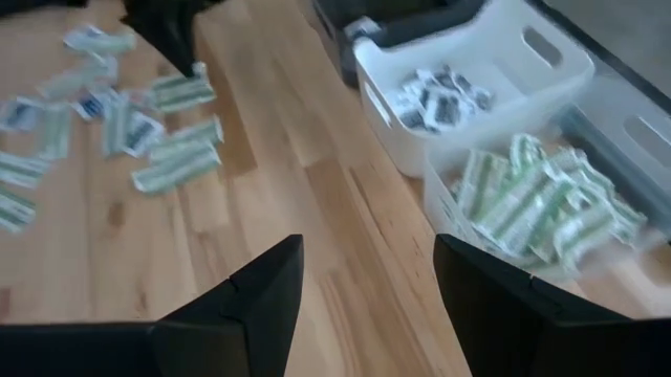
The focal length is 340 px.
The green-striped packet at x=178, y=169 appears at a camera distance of 371 millimeters.
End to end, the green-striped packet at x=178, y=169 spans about 92 millimeters.
